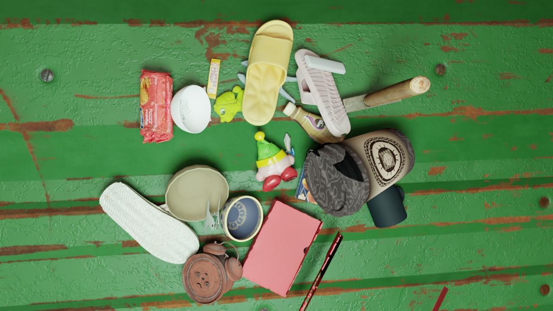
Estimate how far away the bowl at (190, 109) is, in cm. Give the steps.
Edges: (191, 84), (191, 133)
Actual size parallel to the image plane ≈ 11.6 cm
Size in pixels = 133 - 84 = 49 px
Focal length ≈ 400 px
Distance from the camera = focal length * actual size / size in pixels = 400 * 11.6 / 49 = 94.7 cm
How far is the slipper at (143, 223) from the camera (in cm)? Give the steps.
Edges: (102, 191), (195, 254)
Actual size parallel to the image plane ≈ 27.2 cm
Size in pixels = sqrt((195 - 102)^2 + (254 - 191)^2) = 112 px
Distance from the camera = focal length * actual size / size in pixels = 400 * 27.2 / 112 = 97.1 cm
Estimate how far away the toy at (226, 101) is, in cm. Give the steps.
Edges: (238, 86), (221, 122)
Actual size parallel to the image plane ≈ 10.1 cm
Size in pixels = sqrt((238 - 221)^2 + (122 - 86)^2) = 40 px
Distance from the camera = focal length * actual size / size in pixels = 400 * 10.1 / 40 = 101.0 cm
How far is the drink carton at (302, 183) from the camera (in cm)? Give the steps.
Edges: (303, 165), (316, 204)
Actual size parallel to the image plane ≈ 10.6 cm
Size in pixels = sqrt((316 - 303)^2 + (204 - 165)^2) = 41 px
Distance from the camera = focal length * actual size / size in pixels = 400 * 10.6 / 41 = 103.4 cm
